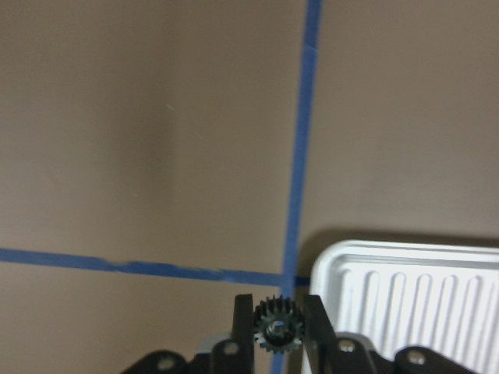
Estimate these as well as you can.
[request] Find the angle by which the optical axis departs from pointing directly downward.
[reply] About 10 degrees
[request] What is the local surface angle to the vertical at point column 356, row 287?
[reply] About 88 degrees
